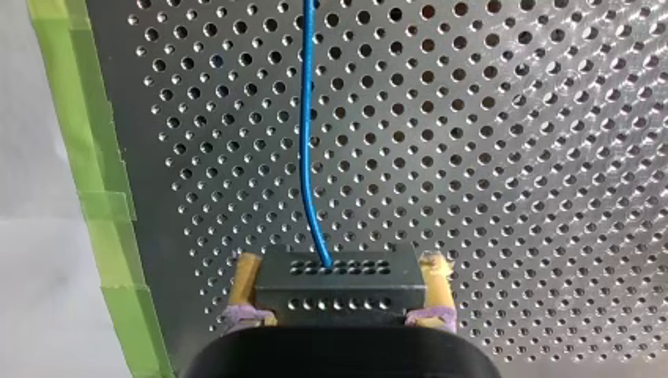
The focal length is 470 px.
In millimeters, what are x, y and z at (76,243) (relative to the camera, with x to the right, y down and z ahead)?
(-208, 33, 382)

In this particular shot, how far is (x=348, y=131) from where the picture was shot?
0.320 metres

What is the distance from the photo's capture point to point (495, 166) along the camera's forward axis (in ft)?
1.064

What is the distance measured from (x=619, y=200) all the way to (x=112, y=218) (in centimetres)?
37.1

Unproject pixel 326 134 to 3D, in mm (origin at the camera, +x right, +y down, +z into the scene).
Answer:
(-6, -46, 323)

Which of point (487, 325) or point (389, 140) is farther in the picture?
point (487, 325)

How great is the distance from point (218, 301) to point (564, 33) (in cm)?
32.4

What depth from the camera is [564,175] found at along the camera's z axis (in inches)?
12.86

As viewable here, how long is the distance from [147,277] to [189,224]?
6.9cm

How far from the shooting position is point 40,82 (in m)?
0.325

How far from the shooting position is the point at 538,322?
400 millimetres

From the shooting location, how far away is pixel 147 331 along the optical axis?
42.0 centimetres

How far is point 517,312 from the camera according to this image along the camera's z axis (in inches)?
15.44

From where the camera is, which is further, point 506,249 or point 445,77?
point 506,249

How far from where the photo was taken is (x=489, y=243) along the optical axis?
363 mm

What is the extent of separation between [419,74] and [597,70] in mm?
107
